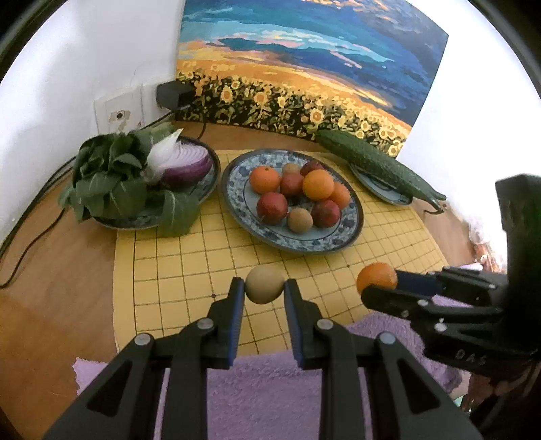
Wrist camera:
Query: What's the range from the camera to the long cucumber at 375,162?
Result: Roughly 291 millimeters.
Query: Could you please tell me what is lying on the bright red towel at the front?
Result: The towel is actually purple.
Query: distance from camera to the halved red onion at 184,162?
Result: 182 millimeters from the camera.
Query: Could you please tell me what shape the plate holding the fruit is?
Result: The plate holding the fruit is round.
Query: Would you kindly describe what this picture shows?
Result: Black robot grippers reach over a yellow tiled surface, with round fruits, some on a dark patterned plate, a cut red onion beside green leaves, a long green vegetable, a purple towel and a colourful painted picture behind.
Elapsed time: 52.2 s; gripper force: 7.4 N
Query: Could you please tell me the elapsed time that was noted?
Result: 52.2 s
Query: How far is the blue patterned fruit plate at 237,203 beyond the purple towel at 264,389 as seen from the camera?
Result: That's about 102 millimeters.
